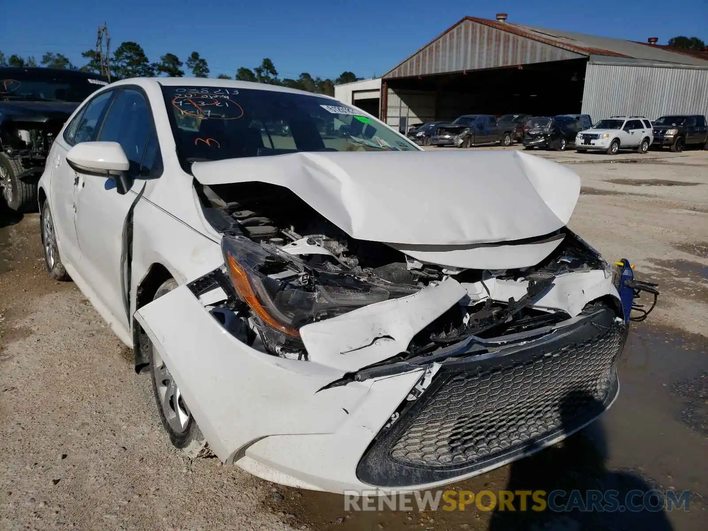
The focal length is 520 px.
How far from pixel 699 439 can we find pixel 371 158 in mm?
2206

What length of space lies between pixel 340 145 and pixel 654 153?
2522 cm

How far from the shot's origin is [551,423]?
2.17m

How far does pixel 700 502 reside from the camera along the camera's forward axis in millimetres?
2240

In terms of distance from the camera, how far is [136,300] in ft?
8.44

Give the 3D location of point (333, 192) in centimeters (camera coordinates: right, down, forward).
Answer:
(-8, -30, 214)

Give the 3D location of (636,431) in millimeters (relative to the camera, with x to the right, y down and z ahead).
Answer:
(1484, 872, 2730)

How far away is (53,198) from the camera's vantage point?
4.05 m

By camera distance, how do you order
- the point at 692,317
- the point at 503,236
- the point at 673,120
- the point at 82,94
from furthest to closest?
the point at 673,120
the point at 82,94
the point at 692,317
the point at 503,236

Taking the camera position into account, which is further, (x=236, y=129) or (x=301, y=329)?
(x=236, y=129)

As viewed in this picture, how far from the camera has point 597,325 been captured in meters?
2.15

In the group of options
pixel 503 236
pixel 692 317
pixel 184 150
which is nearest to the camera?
pixel 503 236

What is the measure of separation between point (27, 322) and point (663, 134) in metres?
27.5

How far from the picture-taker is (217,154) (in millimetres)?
2809

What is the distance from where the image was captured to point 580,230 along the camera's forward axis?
6973 mm

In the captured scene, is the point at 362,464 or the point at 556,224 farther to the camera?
the point at 556,224

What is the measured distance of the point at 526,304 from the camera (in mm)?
2104

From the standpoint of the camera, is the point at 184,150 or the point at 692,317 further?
the point at 692,317

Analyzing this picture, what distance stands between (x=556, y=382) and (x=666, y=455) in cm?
96

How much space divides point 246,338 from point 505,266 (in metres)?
1.09

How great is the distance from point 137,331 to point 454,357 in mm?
1650

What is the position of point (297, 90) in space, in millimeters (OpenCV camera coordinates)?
(-412, -1280, 3799)

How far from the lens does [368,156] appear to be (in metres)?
2.44
